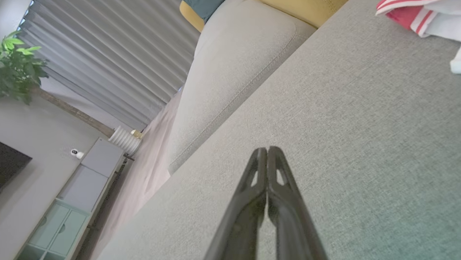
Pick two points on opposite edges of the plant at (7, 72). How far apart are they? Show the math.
Actual size: about 65.7 cm
Edges: (0, 41), (13, 99)
Size in the image = sqrt((13 - 0)^2 + (99 - 41)^2) = 59 px
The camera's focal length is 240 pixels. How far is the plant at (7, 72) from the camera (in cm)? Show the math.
Distance = focal length * actual size / size in the image = 240 * 65.7 / 59 = 267.3 cm
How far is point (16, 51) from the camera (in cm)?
262.5
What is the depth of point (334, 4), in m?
0.48
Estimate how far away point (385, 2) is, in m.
0.19
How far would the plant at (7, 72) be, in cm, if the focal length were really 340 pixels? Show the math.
Distance = focal length * actual size / size in the image = 340 * 65.7 / 59 = 378.6 cm
